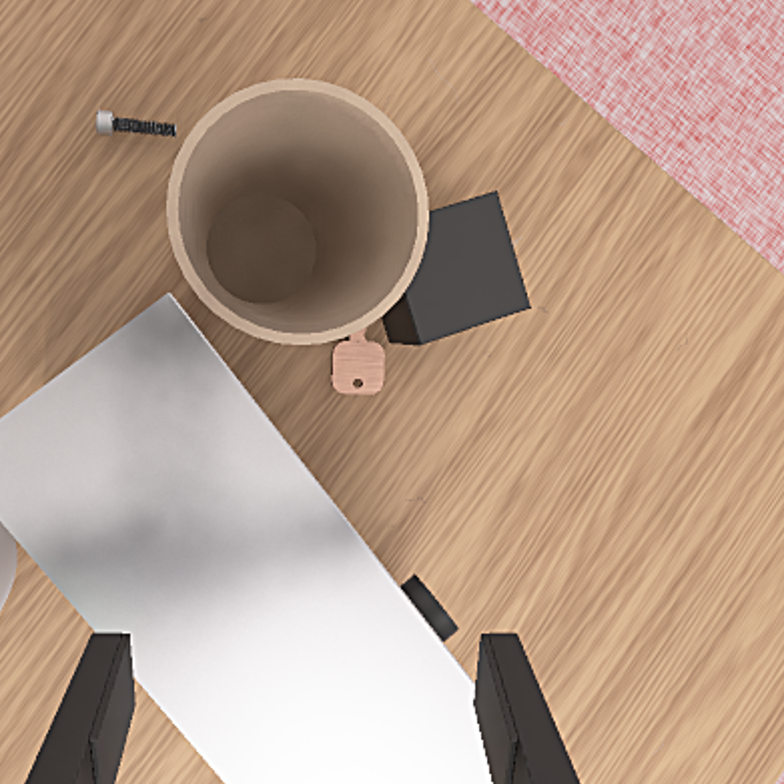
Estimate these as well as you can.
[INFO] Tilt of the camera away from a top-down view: 15°
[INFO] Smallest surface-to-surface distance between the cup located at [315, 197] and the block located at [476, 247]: 0.4 inches
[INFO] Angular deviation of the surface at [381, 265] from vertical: 6°
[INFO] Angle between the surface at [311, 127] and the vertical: 5°
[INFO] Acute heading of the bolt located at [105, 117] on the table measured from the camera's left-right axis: 4°
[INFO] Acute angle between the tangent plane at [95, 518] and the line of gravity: 90°
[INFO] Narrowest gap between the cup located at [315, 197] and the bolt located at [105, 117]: 1.1 inches
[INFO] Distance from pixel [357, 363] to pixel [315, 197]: 2.9 inches
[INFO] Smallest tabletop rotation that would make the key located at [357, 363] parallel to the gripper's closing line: 88°
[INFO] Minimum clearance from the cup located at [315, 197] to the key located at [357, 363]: 0.6 inches
